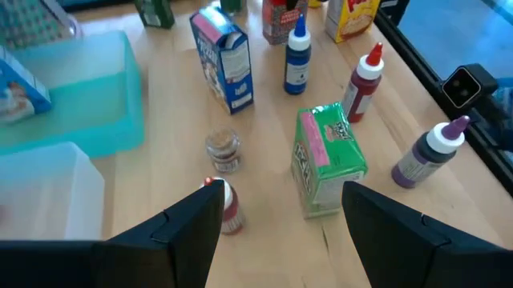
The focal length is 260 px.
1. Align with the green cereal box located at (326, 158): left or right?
right
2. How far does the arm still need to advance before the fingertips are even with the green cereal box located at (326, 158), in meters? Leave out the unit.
0.092
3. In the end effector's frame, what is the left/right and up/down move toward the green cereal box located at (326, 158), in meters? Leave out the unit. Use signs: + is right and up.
[0.043, -0.023]
